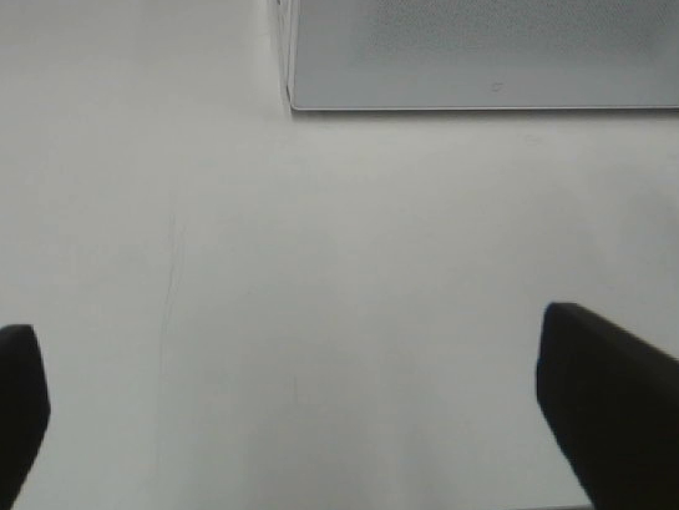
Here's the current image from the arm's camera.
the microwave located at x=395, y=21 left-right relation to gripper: right
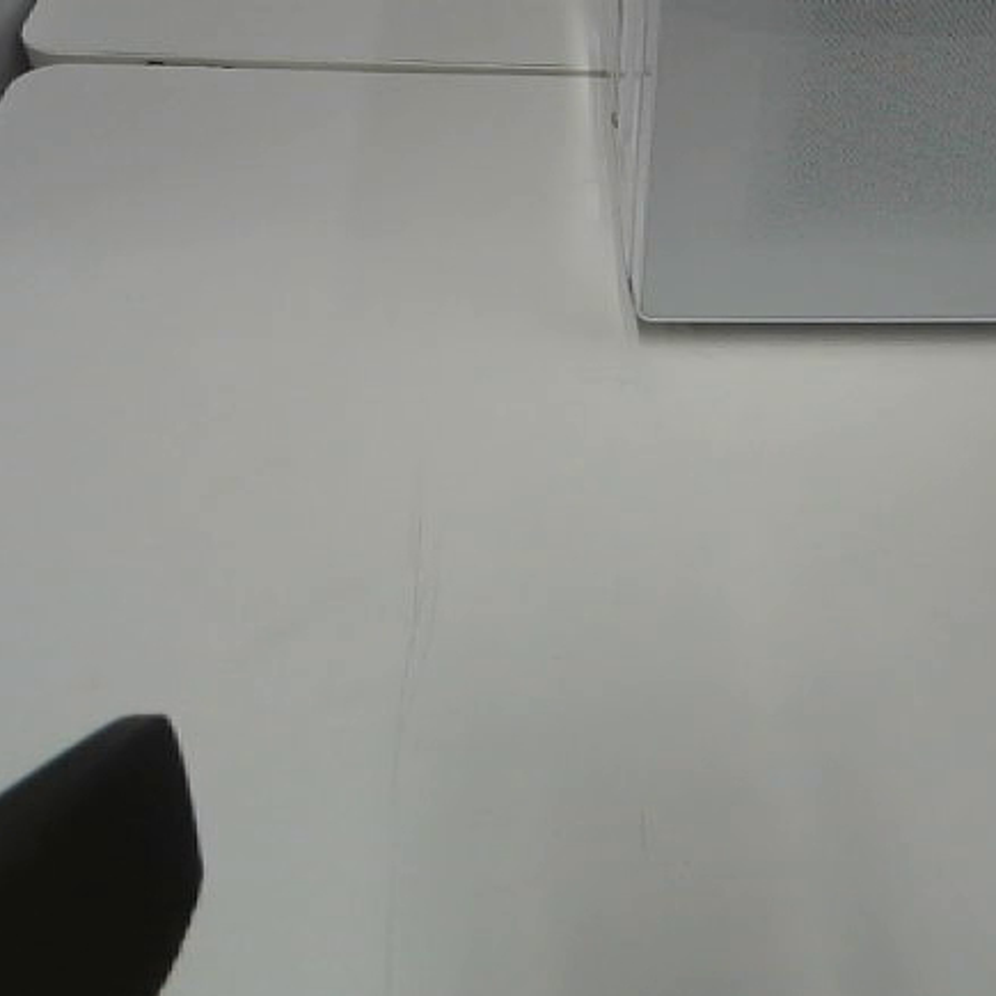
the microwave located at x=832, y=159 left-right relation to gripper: right
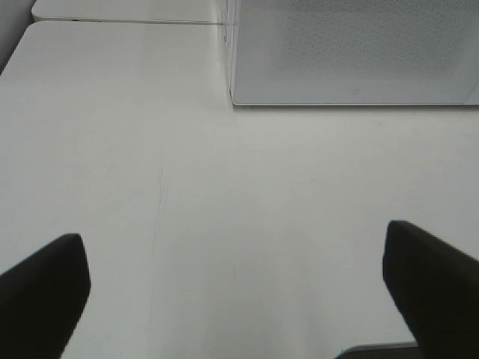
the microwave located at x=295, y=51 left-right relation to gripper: right
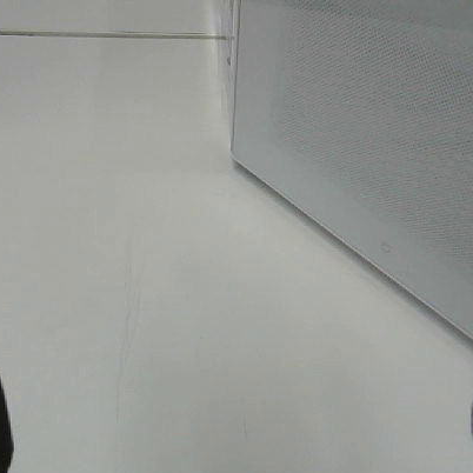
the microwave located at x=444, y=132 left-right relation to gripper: right
